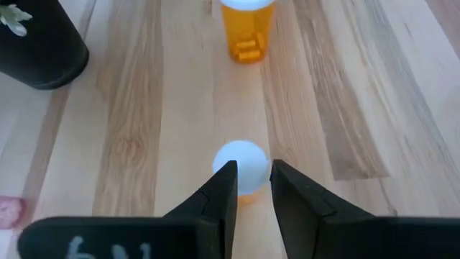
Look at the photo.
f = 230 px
Prompt: Would the camera flash's light be stronger by the time it reached the small orange medicine bottle near column 246, row 14 than at the white cap near column 240, row 150?
Response: no

Prompt: Does a rightward nudge carry the black pot near column 44, row 57 away from the centre or toward the centre of the image?
Response: toward the centre

Prompt: If the goal is to get the black pot near column 44, row 57 nearer the photo's vertical midline, should I tap its right or left side?
Response: left

Prompt: If the gripper traveled in a straight line from the camera to each object, which trip would be longer, the white cap near column 240, row 150 or the small orange medicine bottle near column 246, row 14?
Response: the small orange medicine bottle

